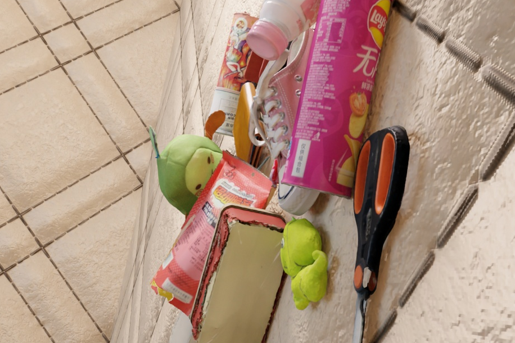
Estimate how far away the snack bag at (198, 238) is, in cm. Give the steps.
Edges: (252, 165), (174, 305)
Actual size across the view ≈ 21.4 cm
Size in the image = √((252 − 174)² + (305 − 165)²) = 160 px
Focal length ≈ 520 px
Depth = focal length × actual size ÷ size in the image = 520 × 21.4 ÷ 160 = 69.5 cm
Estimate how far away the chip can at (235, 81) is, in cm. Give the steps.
Edges: (247, 13), (218, 133)
Actual size across the view ≈ 22.0 cm
Size in the image = √((247 − 218)² + (133 − 13)²) = 123 px
Depth = focal length × actual size ÷ size in the image = 520 × 22.0 ÷ 123 = 93.0 cm
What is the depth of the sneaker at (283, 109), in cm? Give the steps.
Edges: (293, 41), (298, 215)
Actual size across the view ≈ 20.1 cm
Size in the image = √((298 − 293)² + (215 − 41)²) = 174 px
Depth = focal length × actual size ÷ size in the image = 520 × 20.1 ÷ 174 = 60.1 cm
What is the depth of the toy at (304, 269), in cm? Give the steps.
Edges: (291, 219), (317, 302)
Actual size across the view ≈ 8.9 cm
Size in the image = √((317 − 291)² + (302 − 219)²) = 87 px
Depth = focal length × actual size ÷ size in the image = 520 × 8.9 ÷ 87 = 53.2 cm
